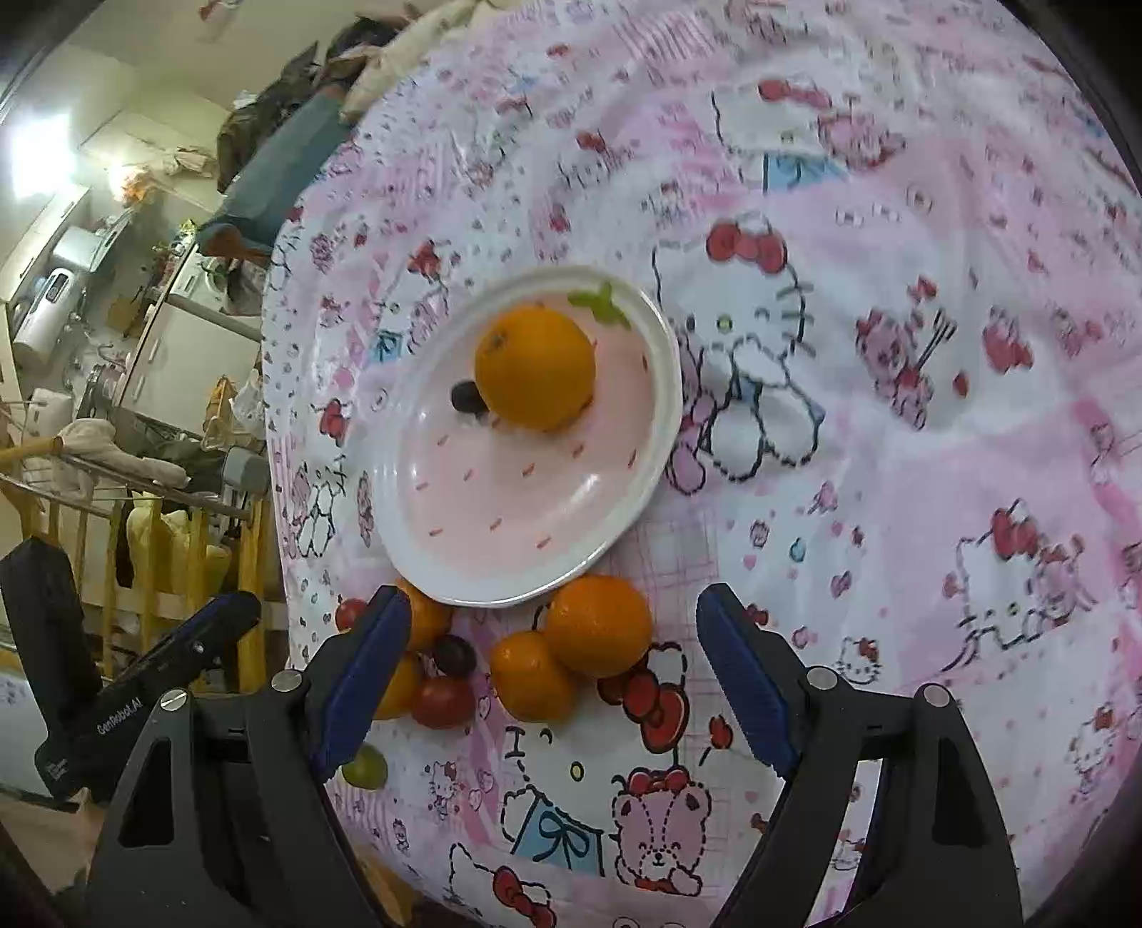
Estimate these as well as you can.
Operator: Camera distance of the big orange at pixel 533,355? No need to be exact. Spell it out.
Robot: Twenty centimetres.
Operator: Compute the depth of the plate in camera coordinates. No need to be exact. Spell it out.
Robot: Twenty-four centimetres.
Operator: How wide does the hand have to open to take the big orange at pixel 533,355? No need to be exact. Spell it out.
Robot: Six centimetres.
Operator: Quick one: depth of the Hello Kitty cloth? No need to be exact. Spell it out.
Robot: Fourteen centimetres.
